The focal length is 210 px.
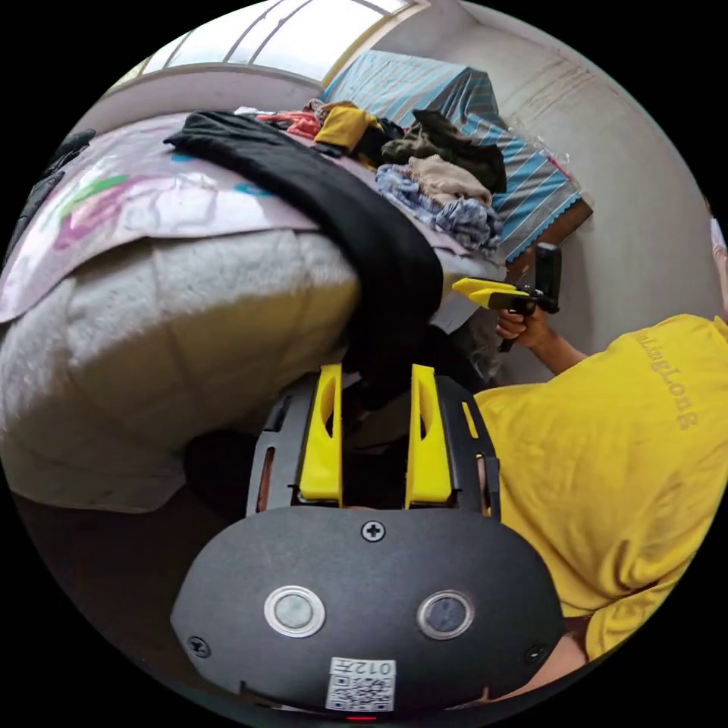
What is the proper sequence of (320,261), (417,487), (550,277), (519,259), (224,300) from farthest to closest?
(519,259), (550,277), (320,261), (224,300), (417,487)

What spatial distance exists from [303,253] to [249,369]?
98 mm

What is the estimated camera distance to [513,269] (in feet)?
2.586

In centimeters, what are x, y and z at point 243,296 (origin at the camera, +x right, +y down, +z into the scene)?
(-6.8, -4.0, 10.0)

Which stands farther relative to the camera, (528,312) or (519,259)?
(519,259)

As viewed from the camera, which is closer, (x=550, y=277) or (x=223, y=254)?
(x=223, y=254)

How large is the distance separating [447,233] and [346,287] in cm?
41.0

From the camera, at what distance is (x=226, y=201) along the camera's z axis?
11.2 centimetres

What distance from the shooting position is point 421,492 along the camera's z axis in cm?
6.3

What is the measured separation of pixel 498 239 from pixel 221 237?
2.429ft

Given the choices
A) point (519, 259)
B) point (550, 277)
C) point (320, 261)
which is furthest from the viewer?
point (519, 259)

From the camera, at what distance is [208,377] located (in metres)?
0.128

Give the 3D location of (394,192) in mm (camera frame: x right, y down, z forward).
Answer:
(54, -382, 360)

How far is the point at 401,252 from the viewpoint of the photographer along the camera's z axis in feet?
0.568

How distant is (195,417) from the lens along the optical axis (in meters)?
0.164

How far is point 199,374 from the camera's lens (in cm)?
11.8

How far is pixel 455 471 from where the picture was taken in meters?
0.068

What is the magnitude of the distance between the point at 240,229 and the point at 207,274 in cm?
4.6

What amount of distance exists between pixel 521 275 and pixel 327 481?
1113mm

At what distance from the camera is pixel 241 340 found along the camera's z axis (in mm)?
120

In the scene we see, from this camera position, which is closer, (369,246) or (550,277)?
(369,246)

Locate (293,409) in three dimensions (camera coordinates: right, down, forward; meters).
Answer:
(-0.034, 0.017, 0.089)

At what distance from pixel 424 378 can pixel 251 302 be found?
10.3 cm
